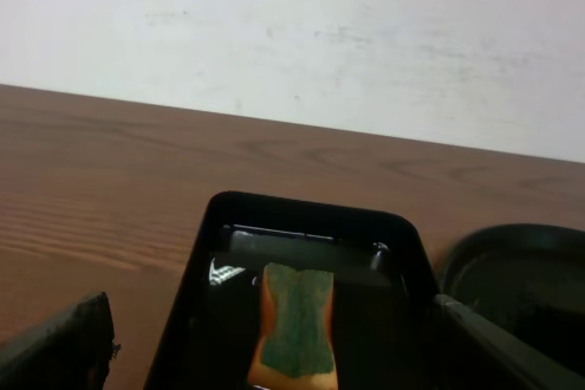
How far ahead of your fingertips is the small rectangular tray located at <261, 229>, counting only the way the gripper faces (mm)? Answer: 234 mm
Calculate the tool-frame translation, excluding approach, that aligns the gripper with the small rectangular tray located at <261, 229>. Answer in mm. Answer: left: 7 mm, then down: 132 mm
